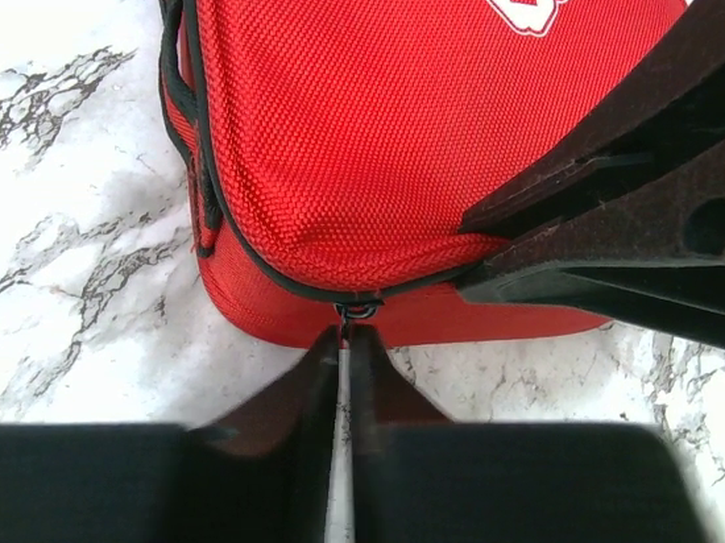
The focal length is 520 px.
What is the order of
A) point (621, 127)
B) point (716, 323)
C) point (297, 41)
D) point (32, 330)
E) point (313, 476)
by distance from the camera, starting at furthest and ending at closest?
point (32, 330) → point (297, 41) → point (716, 323) → point (621, 127) → point (313, 476)

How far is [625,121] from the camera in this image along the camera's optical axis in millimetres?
91

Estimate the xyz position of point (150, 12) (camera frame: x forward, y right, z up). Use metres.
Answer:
(0.234, -0.096, 0.117)

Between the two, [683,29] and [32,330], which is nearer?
[683,29]

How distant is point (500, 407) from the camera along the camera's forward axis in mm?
230

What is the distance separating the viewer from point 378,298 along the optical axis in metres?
0.12

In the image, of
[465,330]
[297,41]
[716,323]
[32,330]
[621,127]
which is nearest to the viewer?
[621,127]

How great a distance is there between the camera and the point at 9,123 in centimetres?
19.6

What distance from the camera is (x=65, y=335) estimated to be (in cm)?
17.9

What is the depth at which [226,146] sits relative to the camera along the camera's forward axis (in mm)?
118

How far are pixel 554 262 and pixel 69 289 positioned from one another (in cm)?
16.4

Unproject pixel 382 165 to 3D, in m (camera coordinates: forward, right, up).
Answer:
(0.139, 0.006, 0.028)

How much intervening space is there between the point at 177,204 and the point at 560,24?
0.16 metres

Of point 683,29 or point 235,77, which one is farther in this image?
point 235,77

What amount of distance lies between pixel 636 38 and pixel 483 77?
82 mm

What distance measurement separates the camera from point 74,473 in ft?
0.11

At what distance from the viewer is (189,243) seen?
0.20 m

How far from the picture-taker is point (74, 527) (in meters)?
0.03

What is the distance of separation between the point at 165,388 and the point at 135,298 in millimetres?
35

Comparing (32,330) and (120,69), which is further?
(120,69)

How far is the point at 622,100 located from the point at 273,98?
81mm

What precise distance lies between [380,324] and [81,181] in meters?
0.13

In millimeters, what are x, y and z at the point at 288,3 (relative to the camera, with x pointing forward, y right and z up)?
(143, -21, 74)
